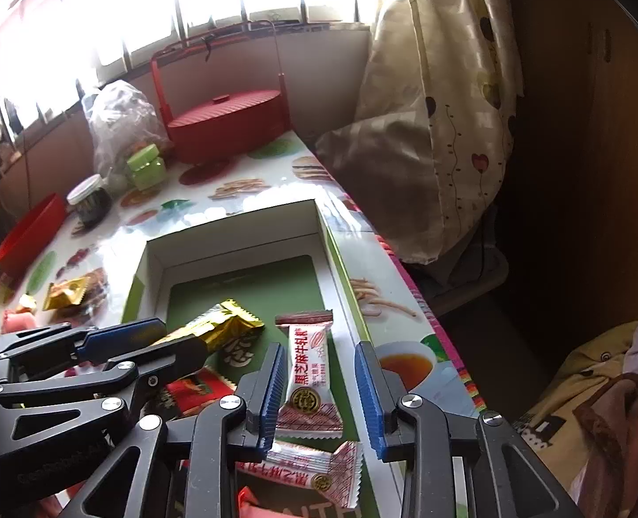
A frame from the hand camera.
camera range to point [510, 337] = 0.655 m
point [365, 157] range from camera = 0.543 m
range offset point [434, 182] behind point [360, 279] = 0.287 m
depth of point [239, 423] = 0.070 m
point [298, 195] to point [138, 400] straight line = 0.241 m
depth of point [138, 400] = 0.073 m
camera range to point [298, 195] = 0.279 m
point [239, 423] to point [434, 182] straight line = 0.519 m
